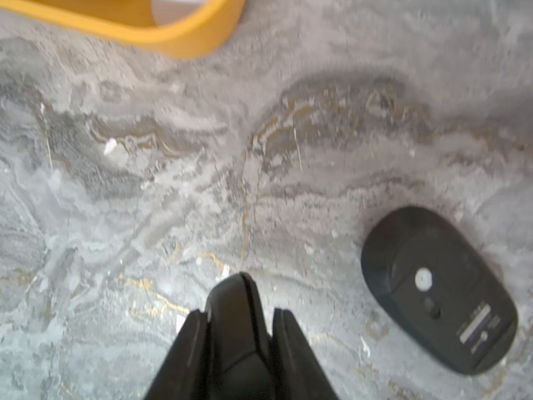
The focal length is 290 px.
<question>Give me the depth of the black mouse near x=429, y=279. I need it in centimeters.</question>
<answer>16.0cm</answer>
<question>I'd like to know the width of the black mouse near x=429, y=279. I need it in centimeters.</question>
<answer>5.8cm</answer>
